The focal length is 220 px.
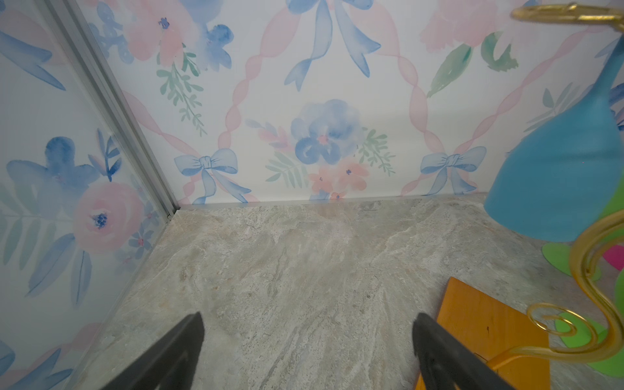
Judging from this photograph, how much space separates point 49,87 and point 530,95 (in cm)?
82.3

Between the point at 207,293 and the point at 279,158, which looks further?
the point at 279,158

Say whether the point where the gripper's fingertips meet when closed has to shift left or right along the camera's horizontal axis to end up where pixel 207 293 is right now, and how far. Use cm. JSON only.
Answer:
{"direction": "left", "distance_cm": 16.9}

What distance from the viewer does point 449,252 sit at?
41.5 cm

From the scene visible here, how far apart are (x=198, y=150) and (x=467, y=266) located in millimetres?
577

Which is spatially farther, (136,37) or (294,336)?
(136,37)

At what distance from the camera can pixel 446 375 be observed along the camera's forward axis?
7.3cm

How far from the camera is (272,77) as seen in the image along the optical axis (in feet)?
1.320

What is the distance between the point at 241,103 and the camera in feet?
1.402

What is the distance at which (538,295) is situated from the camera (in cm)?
35.0

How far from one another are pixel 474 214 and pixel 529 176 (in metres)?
0.325

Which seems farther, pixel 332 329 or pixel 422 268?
pixel 422 268

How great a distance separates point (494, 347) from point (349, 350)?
0.186 metres

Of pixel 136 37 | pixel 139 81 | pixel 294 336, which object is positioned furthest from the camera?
pixel 139 81

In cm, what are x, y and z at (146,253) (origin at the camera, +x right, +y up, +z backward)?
(-36.5, -11.3, -49.7)

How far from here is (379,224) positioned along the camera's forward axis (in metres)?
0.471

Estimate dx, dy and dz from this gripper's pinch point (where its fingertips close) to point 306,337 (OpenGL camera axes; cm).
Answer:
(0.0, -13.6, -22.4)

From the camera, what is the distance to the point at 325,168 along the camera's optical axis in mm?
516

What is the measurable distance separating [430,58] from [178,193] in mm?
609

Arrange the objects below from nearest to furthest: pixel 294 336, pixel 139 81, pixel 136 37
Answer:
pixel 294 336 → pixel 136 37 → pixel 139 81

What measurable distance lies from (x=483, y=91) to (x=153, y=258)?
2.331 feet

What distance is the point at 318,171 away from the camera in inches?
20.48

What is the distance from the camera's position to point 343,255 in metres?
0.418

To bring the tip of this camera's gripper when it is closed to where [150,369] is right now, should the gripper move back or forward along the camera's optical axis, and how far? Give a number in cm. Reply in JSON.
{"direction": "back", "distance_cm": 3.0}

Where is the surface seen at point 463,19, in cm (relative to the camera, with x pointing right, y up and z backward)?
(25.7, 27.7, -35.9)

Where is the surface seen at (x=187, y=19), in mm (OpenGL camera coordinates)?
(-191, 271, -350)

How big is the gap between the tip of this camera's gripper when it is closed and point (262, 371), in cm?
26.1
